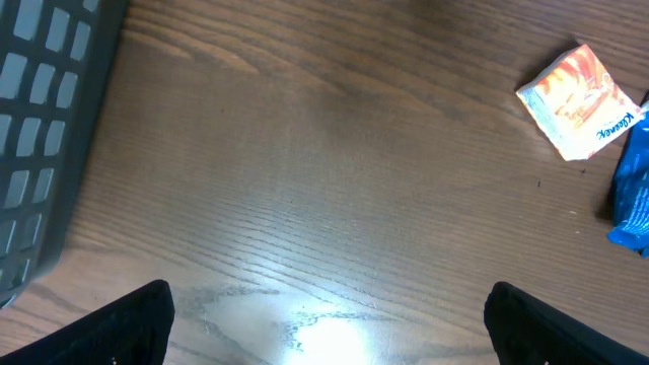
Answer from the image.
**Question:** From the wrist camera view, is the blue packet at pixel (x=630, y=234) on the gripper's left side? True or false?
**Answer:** false

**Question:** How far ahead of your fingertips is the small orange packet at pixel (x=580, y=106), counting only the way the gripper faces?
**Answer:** approx. 0.180 meters

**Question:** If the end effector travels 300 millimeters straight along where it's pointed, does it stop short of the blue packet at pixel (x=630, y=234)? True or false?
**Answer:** false

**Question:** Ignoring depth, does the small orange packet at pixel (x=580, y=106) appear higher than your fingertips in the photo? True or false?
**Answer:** true

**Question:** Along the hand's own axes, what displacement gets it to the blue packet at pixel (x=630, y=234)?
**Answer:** right: 0.257 meters; down: 0.088 meters; forward: 0.158 meters

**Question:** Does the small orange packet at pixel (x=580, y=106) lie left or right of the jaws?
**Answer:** right

